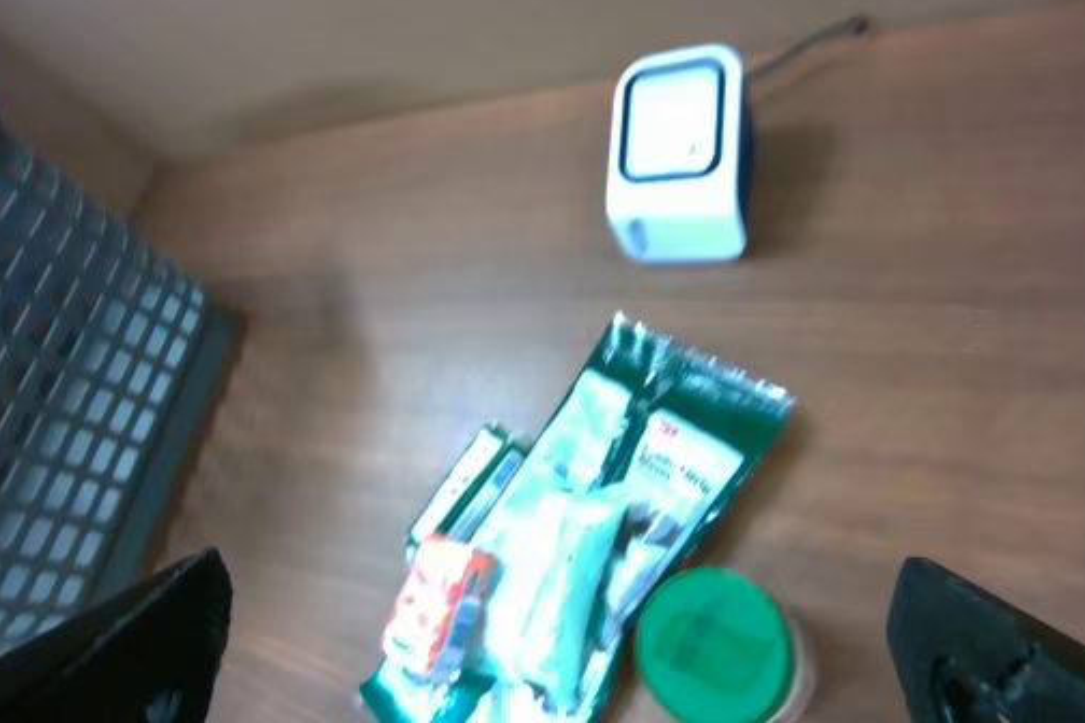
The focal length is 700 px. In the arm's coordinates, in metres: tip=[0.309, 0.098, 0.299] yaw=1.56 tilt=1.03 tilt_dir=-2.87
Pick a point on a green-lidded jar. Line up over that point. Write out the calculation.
Green-lidded jar: pixel (726, 665)
Going straight down, the gripper lands at: (824, 706)
Gap right in the image ≈ -0.028 m
Gap up in the image ≈ 0.012 m
Image right, in the arm's axes = (cos(yaw), sin(yaw)) = (cos(1.56), sin(1.56)) = (0.011, 1.000)
Image up, in the arm's axes = (-sin(yaw), cos(yaw)) = (-1.000, 0.011)
Move = gap right × image right + gap up × image up = -0.028 × (0.011, 1.000) + 0.012 × (-1.000, 0.011) = (-0.012, -0.028) m
New position = tip + move = (0.309, 0.098) + (-0.012, -0.028) = (0.297, 0.070) m
Distance to move = √((-0.012)² + (-0.028)²) = 0.030 m
Lined up already (within 0.02 m)? 0.030 ≥ 0.02, so no
